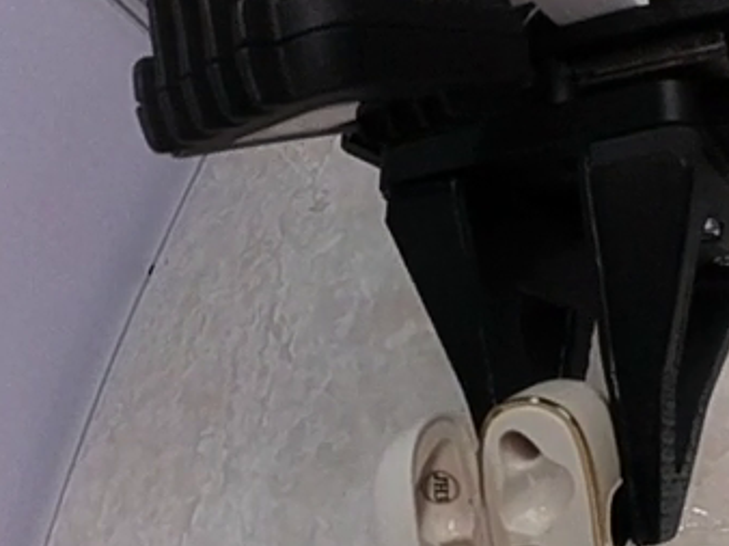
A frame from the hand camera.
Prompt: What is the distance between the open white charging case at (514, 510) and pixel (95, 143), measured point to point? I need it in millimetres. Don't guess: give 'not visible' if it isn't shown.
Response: 758

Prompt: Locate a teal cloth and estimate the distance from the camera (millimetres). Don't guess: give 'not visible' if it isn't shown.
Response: not visible

